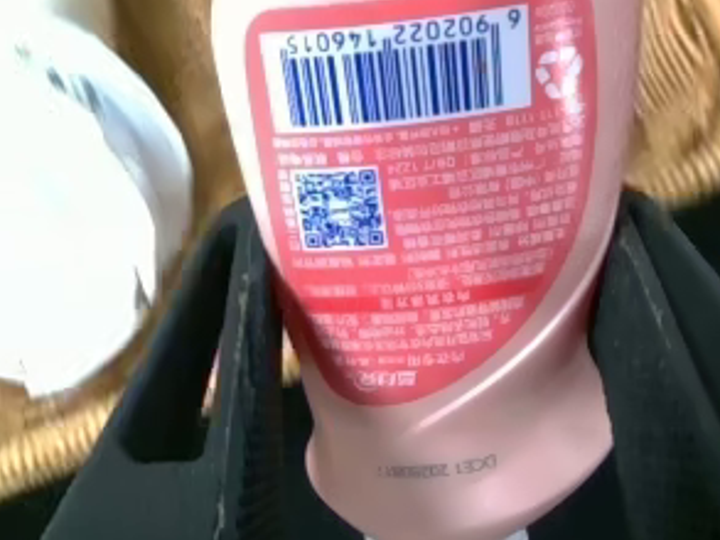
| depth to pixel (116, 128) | 0.204 metres |
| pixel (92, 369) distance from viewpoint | 0.226 metres |
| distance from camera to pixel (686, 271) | 0.099 metres |
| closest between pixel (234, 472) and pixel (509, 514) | Pixel (234, 472) |
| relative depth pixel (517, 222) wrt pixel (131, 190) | -0.101 metres |
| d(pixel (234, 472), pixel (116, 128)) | 0.146 metres |
